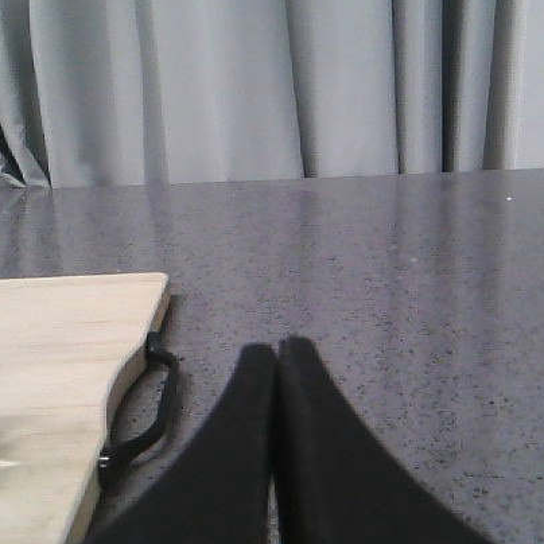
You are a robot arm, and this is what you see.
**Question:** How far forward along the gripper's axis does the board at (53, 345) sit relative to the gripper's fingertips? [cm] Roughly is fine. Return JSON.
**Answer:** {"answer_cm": 21}

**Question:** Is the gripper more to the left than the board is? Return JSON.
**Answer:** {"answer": false}

